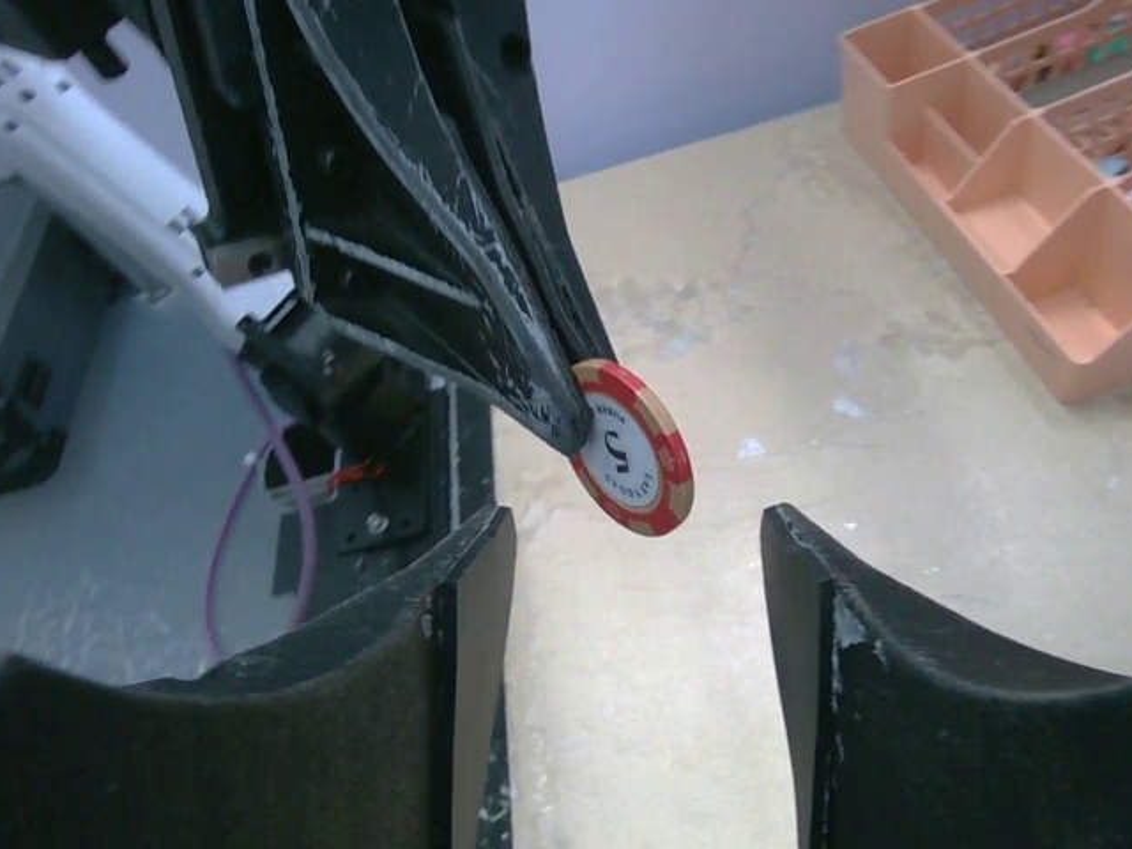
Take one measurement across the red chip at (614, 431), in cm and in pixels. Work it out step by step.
Actual size ≈ 3.8 cm
Edges: (574, 371), (677, 526)
Size in the image = √((677 - 574)² + (526 - 371)²) = 186 px
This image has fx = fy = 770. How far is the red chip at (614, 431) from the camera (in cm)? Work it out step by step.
Distance = focal length · actual size / size in the image = 770 · 3.8 / 186 = 15.7 cm
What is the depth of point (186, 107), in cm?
16.0
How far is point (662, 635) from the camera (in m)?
0.46
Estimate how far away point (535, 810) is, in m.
0.42
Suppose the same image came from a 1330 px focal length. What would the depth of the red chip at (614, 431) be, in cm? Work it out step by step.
Distance = focal length · actual size / size in the image = 1330 · 3.8 / 186 = 27.2 cm
